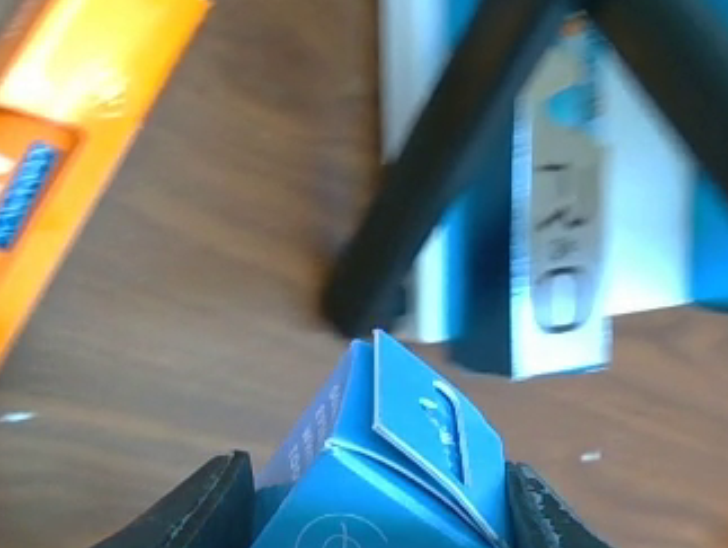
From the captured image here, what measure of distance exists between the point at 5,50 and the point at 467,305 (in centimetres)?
17.1

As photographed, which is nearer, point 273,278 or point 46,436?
point 46,436

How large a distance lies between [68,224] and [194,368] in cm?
7.9

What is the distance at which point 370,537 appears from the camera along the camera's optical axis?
0.113m

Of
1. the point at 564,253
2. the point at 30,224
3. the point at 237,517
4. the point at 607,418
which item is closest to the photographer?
the point at 237,517

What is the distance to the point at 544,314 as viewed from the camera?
1.016 ft

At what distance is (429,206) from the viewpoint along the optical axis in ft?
0.926

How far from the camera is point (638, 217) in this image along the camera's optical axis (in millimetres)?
398

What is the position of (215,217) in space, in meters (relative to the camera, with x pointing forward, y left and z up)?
(0.311, 0.051, 0.019)

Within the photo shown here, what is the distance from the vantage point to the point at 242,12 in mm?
312

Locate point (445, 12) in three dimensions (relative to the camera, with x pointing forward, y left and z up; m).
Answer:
(0.326, -0.030, 0.095)

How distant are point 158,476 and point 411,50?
0.177 metres

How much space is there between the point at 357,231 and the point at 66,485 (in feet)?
0.422

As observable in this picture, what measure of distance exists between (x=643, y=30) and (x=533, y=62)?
34mm

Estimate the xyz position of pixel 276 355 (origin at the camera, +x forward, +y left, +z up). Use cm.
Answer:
(32.9, 3.2, -3.1)

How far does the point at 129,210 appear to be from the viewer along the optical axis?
0.968ft

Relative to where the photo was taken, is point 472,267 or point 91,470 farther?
point 472,267

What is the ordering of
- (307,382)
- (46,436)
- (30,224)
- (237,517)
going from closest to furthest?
(237,517) < (30,224) < (46,436) < (307,382)

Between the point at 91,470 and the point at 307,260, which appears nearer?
the point at 91,470

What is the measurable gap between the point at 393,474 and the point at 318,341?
225 millimetres

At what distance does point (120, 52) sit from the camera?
0.836 feet

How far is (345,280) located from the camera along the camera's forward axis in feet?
1.042

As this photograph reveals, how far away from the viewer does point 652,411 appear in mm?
458
